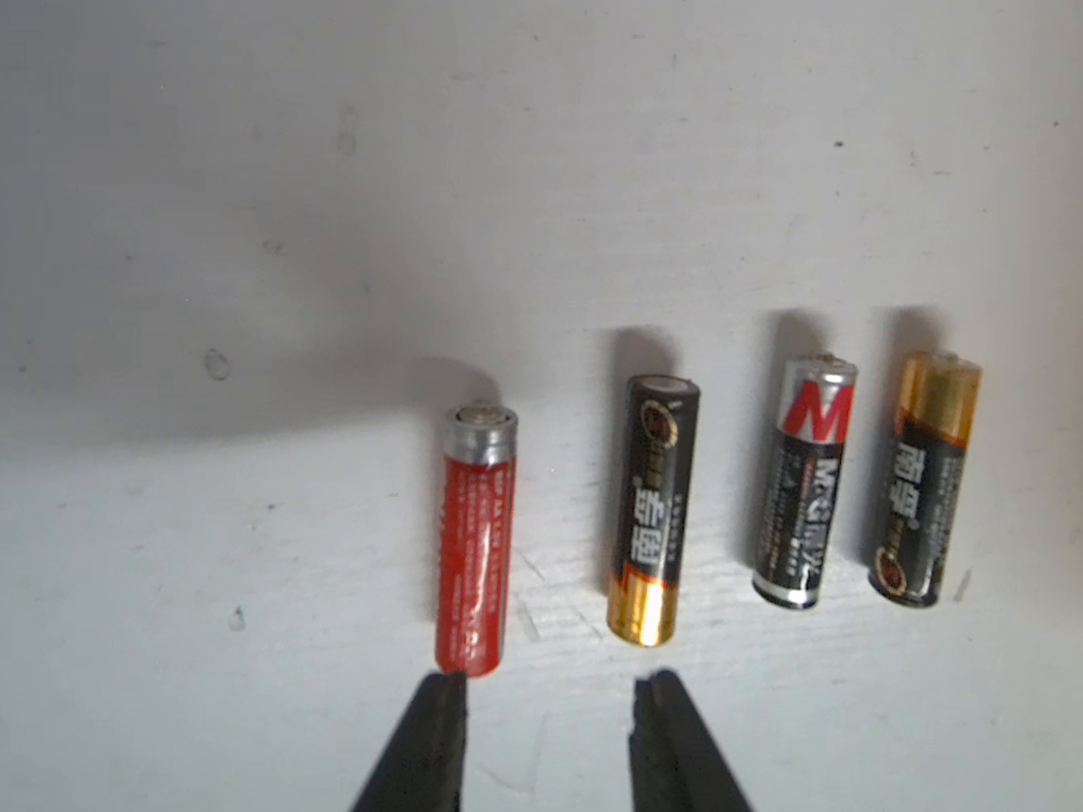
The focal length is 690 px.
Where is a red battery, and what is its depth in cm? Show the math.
Position in the image: (479, 432)
Opposite edges: (470, 675), (482, 403)
Size in the image = sqrt((482 - 470)**2 + (675 - 403)**2) = 272 px
Real size ~ 5.0 cm
Distance from the camera = focal length * real size / size in the image = 690 * 5.0 / 272 = 12.7 cm
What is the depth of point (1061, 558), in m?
0.160
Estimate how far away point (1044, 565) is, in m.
0.160
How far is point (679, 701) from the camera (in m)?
0.085
